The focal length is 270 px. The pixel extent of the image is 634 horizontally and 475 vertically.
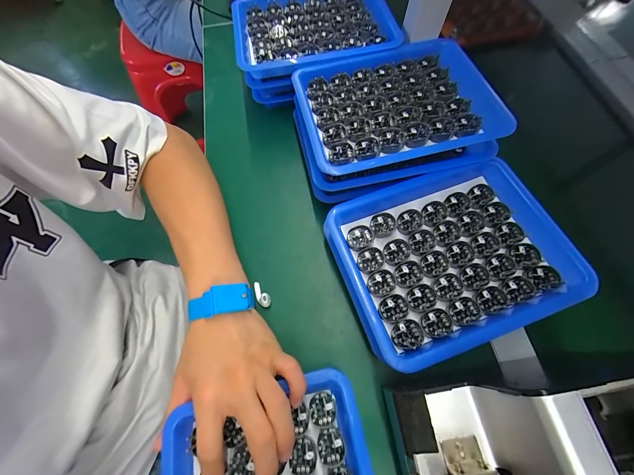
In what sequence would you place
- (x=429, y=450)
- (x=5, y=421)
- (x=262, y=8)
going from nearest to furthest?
(x=429, y=450)
(x=5, y=421)
(x=262, y=8)

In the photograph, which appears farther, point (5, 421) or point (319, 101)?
point (319, 101)

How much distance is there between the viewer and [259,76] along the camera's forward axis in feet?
1.169

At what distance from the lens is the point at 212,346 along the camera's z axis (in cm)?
24.6

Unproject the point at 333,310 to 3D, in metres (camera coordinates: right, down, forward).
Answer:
(0.018, 0.083, 0.306)

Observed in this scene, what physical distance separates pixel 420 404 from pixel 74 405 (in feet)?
1.044

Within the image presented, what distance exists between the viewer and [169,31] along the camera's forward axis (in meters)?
0.809

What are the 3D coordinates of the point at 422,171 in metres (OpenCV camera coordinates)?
(0.119, -0.075, 0.305)

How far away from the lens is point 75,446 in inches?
9.94

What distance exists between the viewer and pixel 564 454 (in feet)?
0.439

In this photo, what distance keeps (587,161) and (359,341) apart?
0.923m

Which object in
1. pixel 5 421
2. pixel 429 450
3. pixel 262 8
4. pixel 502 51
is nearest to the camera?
pixel 429 450

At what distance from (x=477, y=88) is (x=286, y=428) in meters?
0.388

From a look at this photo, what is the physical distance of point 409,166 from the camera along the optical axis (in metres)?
0.307

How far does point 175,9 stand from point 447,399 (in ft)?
3.482

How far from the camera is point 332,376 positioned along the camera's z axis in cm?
25.7

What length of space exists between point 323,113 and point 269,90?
0.407 ft

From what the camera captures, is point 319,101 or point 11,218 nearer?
point 11,218

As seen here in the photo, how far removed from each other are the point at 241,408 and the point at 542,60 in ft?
2.555

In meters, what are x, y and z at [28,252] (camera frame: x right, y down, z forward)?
(-0.261, 0.013, 0.245)

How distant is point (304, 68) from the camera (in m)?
0.337

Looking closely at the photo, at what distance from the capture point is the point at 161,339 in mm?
367
